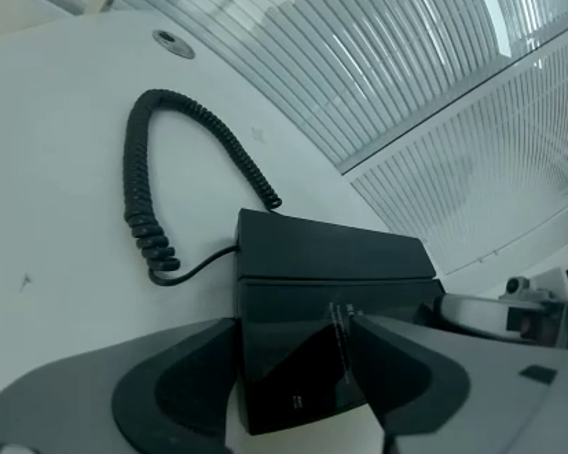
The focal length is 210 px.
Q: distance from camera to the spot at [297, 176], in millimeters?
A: 289 millimeters
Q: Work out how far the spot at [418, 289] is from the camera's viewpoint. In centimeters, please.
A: 12.7 centimeters
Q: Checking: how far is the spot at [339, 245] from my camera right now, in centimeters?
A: 12.4 centimeters
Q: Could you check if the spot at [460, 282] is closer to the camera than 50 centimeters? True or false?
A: False
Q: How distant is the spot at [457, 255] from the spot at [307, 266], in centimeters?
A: 117.8 centimeters
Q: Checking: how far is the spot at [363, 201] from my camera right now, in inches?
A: 22.4 inches
